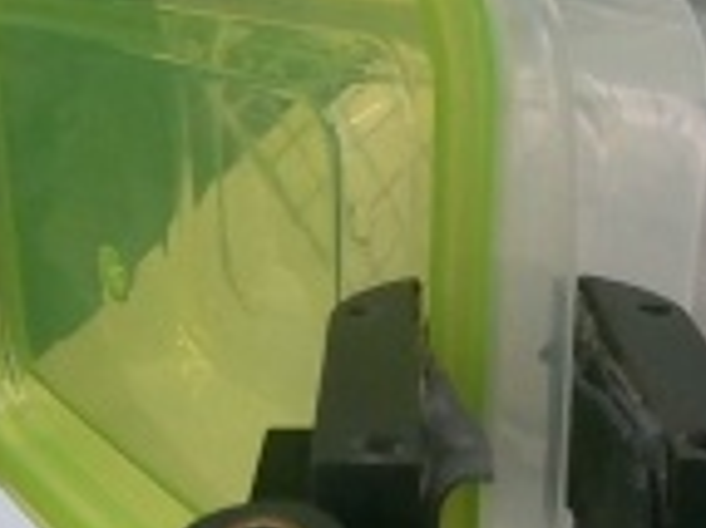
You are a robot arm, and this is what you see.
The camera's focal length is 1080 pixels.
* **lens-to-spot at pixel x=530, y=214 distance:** 3.6in
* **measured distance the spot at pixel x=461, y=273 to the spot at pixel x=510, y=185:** 0.4in
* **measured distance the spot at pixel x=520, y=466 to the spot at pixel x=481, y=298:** 0.6in
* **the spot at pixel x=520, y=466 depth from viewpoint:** 3.8in
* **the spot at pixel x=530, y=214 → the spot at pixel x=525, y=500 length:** 1.0in
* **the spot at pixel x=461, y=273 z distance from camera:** 3.7in
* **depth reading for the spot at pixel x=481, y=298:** 3.7in
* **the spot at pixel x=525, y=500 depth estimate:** 3.8in
